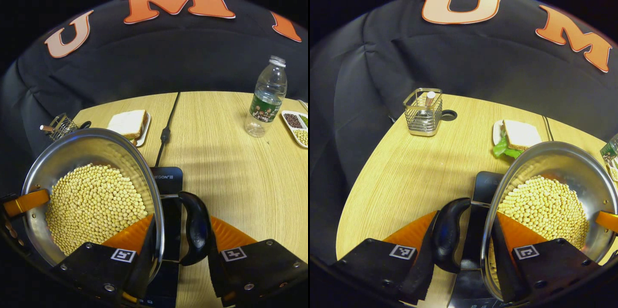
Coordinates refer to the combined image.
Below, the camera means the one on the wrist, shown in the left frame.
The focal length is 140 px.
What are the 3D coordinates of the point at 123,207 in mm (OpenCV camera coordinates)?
(-46, 86, 179)

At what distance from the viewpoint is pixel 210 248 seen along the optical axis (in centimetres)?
6.8

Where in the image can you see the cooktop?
[167, 180]

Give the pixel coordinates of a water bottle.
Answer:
(265,100)

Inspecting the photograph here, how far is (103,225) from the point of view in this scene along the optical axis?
16.9 centimetres

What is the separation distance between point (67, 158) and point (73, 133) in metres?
0.07

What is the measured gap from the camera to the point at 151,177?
0.12 meters

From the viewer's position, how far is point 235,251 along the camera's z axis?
0.05 meters

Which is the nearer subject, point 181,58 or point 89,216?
point 89,216

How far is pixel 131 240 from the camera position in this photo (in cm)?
8.6

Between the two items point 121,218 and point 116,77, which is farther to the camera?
point 116,77

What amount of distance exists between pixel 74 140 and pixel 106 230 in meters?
0.17

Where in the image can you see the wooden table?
[265,192]

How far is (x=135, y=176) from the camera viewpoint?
18.8 centimetres

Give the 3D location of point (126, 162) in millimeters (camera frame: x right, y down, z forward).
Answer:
(-39, 12, 188)

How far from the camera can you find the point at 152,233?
0.10 metres

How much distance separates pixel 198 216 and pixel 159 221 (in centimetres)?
3.5

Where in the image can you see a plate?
(146, 131)

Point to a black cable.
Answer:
(165,136)

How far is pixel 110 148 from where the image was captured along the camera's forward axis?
194 mm

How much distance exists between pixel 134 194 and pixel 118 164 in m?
0.06

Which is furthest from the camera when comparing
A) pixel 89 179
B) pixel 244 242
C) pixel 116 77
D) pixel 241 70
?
pixel 116 77
